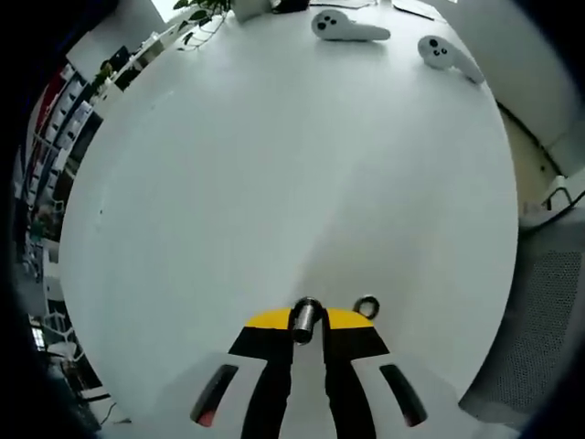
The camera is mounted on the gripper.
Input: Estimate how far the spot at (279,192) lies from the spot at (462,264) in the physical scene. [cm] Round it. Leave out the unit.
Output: 17
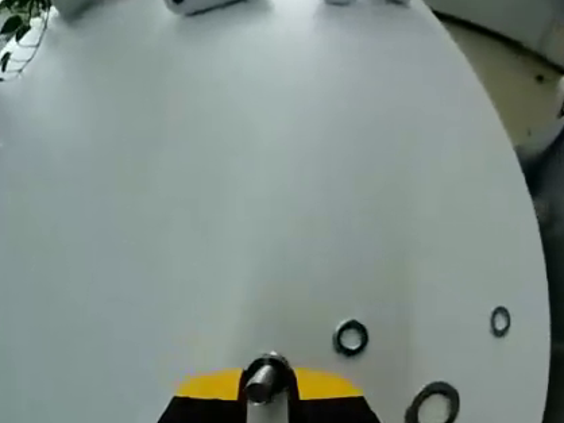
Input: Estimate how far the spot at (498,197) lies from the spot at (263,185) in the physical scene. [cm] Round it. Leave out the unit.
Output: 17
